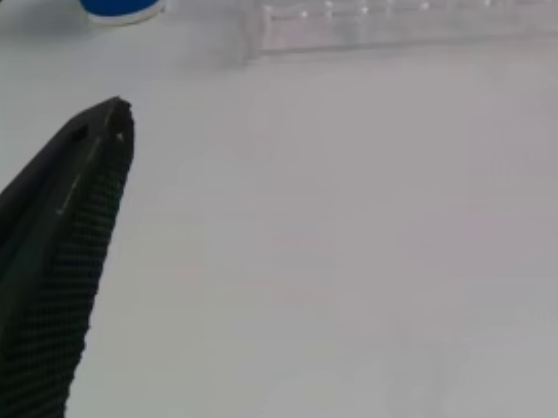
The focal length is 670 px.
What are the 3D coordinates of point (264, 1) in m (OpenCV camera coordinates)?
(-0.008, -0.124, 0.388)

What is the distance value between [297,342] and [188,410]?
0.047 m

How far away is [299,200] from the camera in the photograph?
32.0cm

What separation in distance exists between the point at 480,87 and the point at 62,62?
26.5 cm

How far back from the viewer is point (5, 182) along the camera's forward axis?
1.158 ft

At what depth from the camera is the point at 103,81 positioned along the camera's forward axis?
413 mm

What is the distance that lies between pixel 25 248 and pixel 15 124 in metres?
0.331

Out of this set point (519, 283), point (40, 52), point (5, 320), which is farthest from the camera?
point (40, 52)

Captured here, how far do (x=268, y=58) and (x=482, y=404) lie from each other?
0.250m

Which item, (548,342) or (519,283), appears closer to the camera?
(548,342)

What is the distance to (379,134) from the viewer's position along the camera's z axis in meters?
0.348

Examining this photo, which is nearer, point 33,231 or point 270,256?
point 33,231

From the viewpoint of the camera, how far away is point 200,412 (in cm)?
25.0

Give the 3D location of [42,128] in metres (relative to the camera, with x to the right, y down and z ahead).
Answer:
(-0.134, -0.047, 0.386)

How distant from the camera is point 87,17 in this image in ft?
1.549

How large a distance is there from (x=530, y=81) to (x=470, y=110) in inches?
1.76

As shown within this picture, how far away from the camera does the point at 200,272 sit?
0.296m

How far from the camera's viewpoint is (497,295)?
0.269 metres

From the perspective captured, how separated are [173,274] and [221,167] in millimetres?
70

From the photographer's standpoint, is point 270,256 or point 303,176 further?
point 303,176

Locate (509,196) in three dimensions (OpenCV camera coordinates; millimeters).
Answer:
(108, -6, 306)

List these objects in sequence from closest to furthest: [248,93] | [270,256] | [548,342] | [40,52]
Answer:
[548,342], [270,256], [248,93], [40,52]

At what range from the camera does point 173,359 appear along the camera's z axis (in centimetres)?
26.7
